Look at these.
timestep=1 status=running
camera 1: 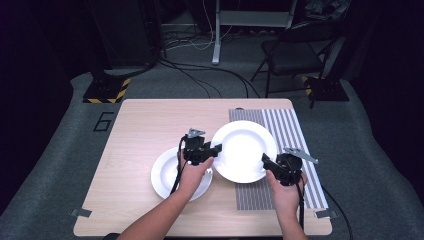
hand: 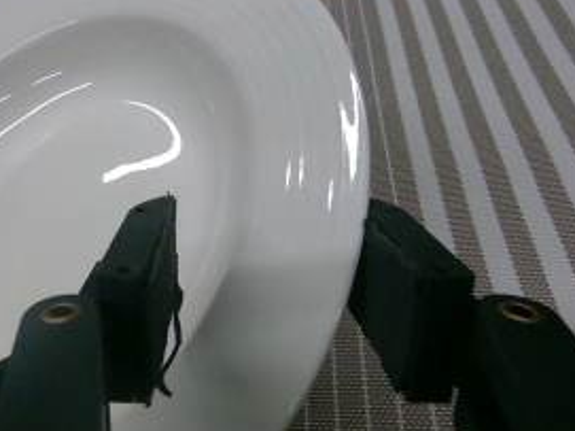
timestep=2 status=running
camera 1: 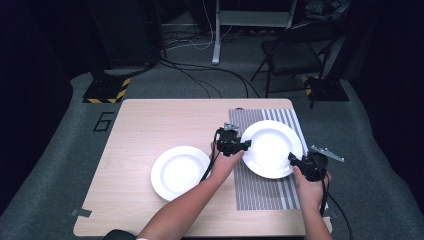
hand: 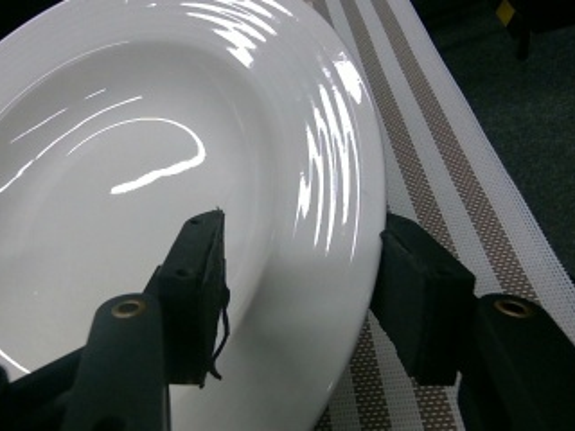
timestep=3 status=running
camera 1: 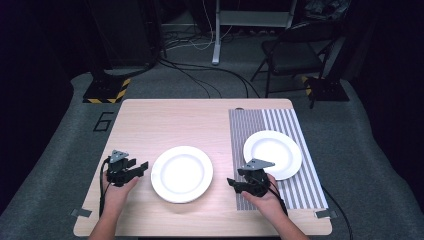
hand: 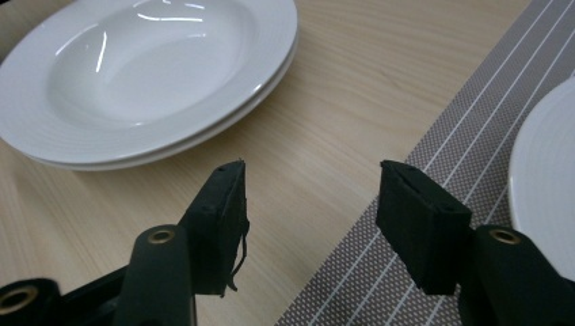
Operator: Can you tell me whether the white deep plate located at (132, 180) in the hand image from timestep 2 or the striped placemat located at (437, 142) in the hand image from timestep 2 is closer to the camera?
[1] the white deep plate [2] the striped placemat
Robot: [1]
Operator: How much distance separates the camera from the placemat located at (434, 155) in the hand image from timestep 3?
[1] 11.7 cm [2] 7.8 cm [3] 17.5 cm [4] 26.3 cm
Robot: [3]
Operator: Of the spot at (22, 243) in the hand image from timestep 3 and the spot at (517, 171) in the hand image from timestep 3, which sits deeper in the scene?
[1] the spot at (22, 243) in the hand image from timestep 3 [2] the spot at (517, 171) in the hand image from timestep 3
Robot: [1]
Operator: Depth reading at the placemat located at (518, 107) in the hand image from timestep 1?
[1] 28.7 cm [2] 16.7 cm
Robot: [1]
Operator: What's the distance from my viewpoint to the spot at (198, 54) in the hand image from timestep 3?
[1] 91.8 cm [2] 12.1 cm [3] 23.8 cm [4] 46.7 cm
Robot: [3]
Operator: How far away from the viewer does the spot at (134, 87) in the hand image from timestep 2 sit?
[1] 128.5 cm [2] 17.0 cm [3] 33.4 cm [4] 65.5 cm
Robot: [2]
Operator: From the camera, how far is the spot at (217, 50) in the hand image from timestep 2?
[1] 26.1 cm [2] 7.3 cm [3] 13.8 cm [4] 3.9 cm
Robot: [3]
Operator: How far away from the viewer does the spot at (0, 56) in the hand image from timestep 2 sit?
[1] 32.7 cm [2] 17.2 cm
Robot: [2]
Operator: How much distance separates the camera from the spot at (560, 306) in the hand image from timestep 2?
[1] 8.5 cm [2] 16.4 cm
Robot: [2]
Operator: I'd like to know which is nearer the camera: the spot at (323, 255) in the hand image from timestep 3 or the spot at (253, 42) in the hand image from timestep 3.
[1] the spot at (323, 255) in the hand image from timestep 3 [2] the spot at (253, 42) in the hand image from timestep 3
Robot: [1]
